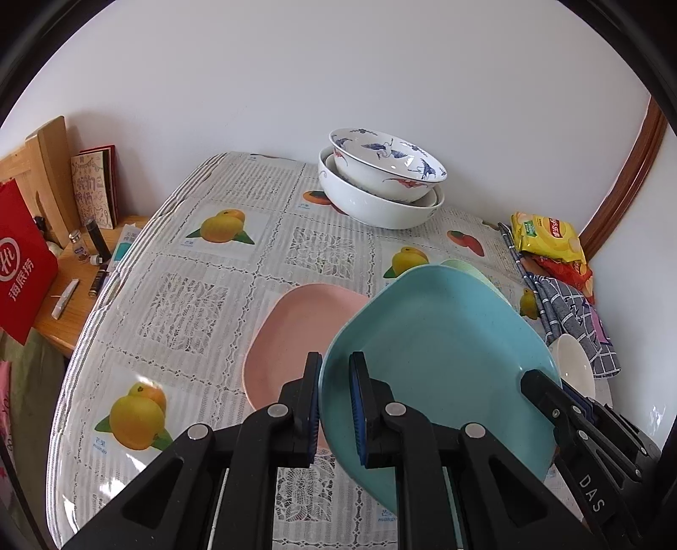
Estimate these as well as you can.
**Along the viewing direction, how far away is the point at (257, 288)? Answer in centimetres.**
25.9

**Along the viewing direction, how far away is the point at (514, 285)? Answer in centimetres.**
36.7

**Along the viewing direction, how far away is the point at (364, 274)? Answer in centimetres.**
30.4

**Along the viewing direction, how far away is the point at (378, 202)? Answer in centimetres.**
29.5

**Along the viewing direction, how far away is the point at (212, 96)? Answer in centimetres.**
34.0

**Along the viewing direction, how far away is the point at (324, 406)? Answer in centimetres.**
10.3

